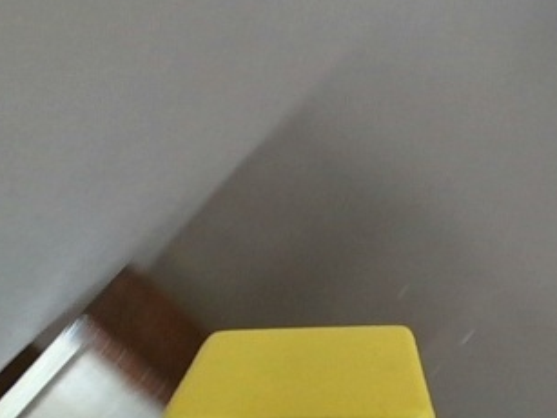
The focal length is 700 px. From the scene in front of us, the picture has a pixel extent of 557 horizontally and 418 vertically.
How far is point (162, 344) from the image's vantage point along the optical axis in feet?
1.037

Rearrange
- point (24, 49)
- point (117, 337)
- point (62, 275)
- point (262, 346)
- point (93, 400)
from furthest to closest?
1. point (62, 275)
2. point (24, 49)
3. point (93, 400)
4. point (117, 337)
5. point (262, 346)

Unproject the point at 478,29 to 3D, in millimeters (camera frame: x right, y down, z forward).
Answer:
(118, -106, 408)

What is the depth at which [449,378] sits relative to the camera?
0.466 m

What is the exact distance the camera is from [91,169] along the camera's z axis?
1.490 feet

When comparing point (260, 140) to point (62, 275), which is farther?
point (62, 275)

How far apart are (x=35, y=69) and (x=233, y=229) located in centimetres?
15.2

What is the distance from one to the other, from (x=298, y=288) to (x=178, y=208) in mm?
92

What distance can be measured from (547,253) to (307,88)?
0.608 ft

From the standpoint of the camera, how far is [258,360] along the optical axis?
5.91 inches

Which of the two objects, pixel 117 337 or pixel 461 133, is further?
pixel 461 133

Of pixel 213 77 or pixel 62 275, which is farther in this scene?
pixel 62 275

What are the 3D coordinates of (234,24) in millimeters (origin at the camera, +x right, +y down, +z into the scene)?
(-25, -109, 423)

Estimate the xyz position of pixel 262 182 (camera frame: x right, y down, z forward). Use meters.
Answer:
(-0.009, -0.016, 0.445)

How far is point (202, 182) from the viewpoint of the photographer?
17.67 inches

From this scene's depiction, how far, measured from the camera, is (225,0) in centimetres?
42.0

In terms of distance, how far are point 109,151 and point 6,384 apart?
6.46 inches

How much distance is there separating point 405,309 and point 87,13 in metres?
0.267

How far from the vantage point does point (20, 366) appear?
0.478 m

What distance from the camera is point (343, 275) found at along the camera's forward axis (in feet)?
1.492

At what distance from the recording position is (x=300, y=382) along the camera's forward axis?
0.136 meters

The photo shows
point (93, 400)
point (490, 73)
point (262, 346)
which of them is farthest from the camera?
point (490, 73)

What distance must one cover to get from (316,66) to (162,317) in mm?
179
